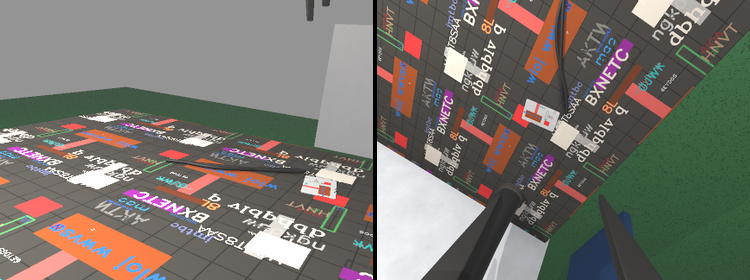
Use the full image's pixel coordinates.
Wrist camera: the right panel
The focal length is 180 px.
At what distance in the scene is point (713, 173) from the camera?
3.822 ft

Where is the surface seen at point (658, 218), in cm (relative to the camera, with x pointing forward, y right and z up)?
(139.6, 72.0, -59.1)

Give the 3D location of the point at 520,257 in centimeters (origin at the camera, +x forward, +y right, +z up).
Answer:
(56.7, -13.2, -36.3)

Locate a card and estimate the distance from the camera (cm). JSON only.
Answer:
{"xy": [540, 115], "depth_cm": 44.4}

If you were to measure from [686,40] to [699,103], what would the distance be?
34.47 inches

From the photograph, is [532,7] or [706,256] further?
[706,256]

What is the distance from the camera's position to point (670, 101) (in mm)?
371

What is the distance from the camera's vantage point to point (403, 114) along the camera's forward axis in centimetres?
53.8

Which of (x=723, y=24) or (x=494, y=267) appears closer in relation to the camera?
(x=723, y=24)

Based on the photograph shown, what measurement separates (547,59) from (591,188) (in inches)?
13.53

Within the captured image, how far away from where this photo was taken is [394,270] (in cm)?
41.2

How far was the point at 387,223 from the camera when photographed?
467mm

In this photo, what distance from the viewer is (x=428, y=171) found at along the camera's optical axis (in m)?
0.619

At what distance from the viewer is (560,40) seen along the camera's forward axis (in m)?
0.363

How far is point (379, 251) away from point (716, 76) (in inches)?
56.99

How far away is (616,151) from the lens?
0.443 m

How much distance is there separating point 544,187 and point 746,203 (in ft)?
4.731

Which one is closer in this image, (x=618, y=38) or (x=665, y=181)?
(x=618, y=38)
